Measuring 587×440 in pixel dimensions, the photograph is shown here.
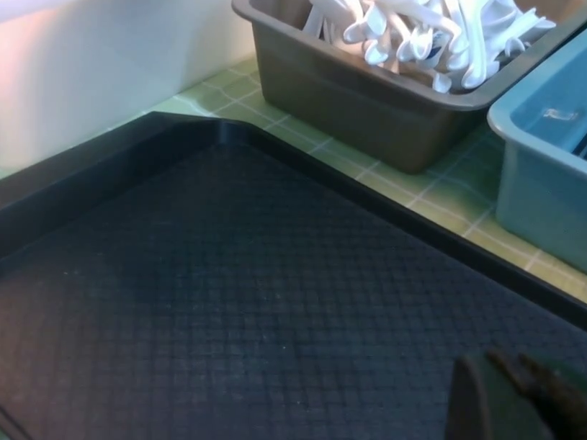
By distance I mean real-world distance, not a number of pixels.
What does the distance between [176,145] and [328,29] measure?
6.08 inches

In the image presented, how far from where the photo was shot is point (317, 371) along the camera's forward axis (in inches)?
14.67

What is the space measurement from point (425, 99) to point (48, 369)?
0.296 metres

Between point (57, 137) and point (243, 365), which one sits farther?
point (57, 137)

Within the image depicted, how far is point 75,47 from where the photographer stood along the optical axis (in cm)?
45.3

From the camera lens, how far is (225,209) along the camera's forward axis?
0.470m

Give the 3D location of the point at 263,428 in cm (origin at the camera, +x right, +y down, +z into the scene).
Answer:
(-1.6, 10.9, 34.1)

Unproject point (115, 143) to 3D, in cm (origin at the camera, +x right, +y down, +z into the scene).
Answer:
(-12.9, -5.5, 46.8)

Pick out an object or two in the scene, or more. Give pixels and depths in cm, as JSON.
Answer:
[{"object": "black tray", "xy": [222, 297], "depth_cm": 40.6}]

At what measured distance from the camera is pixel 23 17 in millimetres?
402

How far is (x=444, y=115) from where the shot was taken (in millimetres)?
472

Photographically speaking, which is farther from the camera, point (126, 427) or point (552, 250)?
point (552, 250)

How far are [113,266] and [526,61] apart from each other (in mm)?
344

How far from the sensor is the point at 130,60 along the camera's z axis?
50.8 centimetres

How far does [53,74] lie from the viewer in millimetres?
450

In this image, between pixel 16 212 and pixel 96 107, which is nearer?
pixel 16 212

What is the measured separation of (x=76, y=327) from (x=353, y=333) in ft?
0.539

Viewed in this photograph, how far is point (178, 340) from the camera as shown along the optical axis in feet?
1.234
